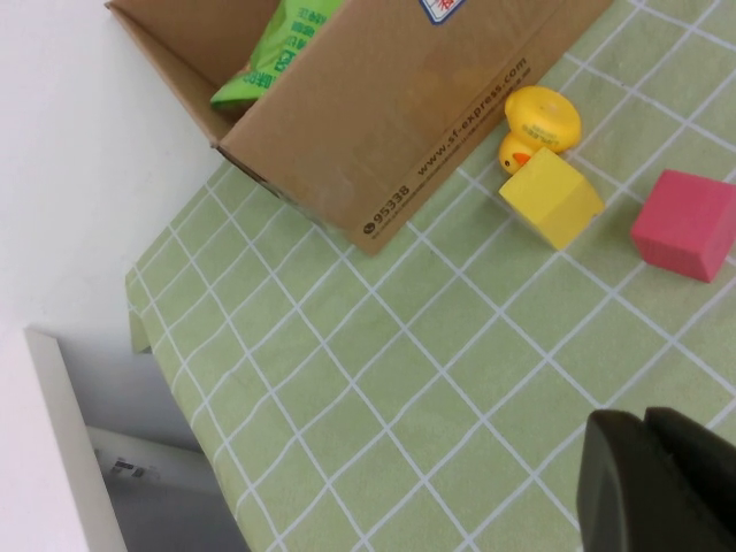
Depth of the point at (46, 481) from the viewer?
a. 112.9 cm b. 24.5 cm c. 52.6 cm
c. 52.6 cm
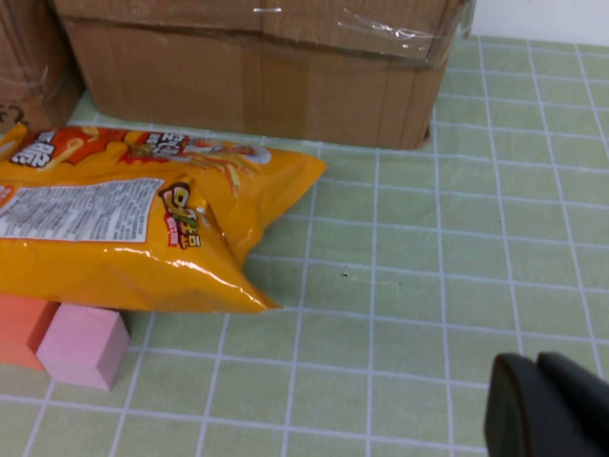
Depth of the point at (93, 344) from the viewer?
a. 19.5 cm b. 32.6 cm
b. 32.6 cm
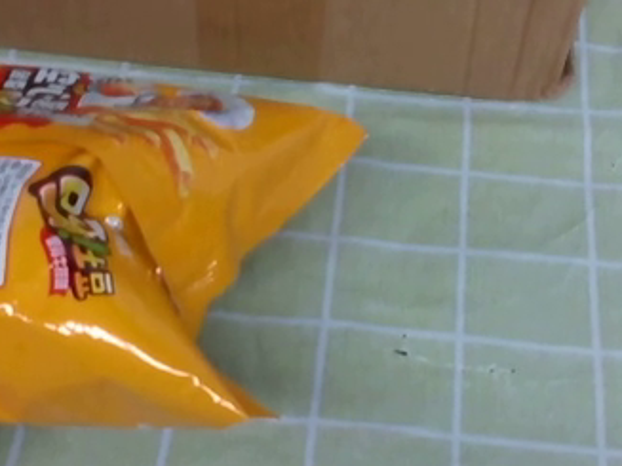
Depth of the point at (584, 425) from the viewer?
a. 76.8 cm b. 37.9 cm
b. 37.9 cm
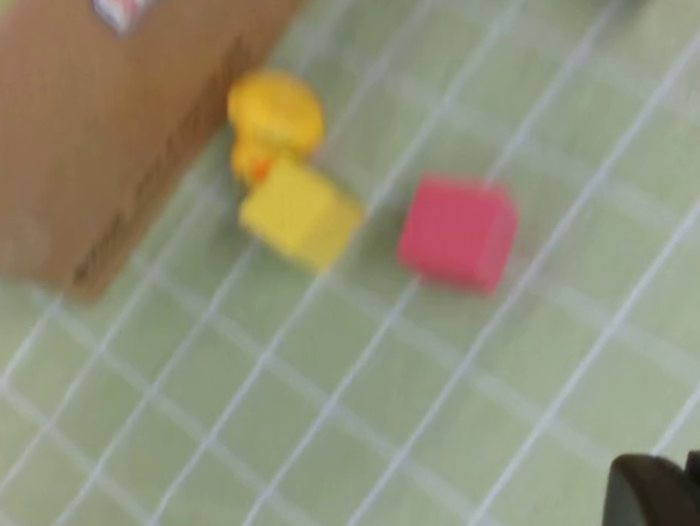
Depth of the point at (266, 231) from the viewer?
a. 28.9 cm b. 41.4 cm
b. 41.4 cm
